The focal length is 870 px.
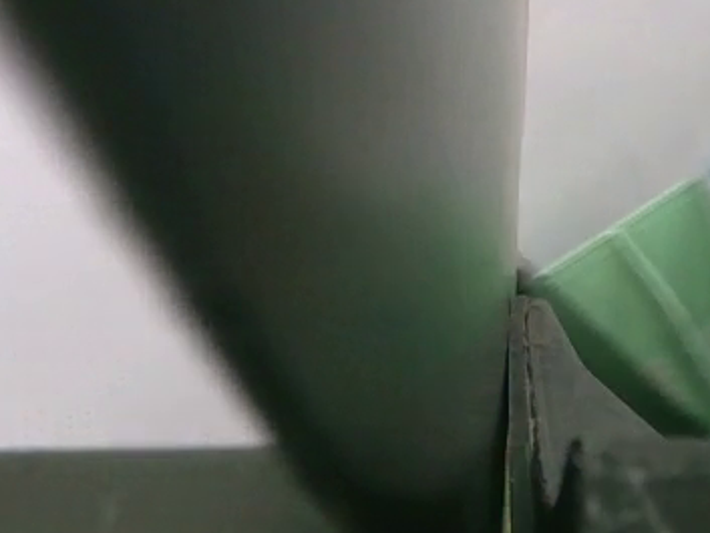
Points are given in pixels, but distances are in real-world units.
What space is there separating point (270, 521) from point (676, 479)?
16 millimetres

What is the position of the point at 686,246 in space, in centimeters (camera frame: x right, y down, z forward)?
(22.8, -1.3, 57.1)

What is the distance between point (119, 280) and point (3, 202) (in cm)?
9.3

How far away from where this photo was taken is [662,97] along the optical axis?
707 millimetres

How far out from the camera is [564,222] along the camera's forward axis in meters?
0.745

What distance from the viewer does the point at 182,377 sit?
0.709 meters

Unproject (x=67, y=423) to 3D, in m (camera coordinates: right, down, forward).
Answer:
(-0.207, 0.114, 0.701)

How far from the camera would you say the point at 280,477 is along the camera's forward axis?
0.035 m

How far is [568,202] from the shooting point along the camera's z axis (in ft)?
2.412

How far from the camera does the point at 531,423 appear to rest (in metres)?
0.088

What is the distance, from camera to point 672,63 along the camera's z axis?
27.28 inches

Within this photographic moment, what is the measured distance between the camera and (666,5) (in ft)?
2.172

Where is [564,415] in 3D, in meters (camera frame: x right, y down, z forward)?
(0.022, 0.015, 0.088)

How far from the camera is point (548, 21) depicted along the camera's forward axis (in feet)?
2.103
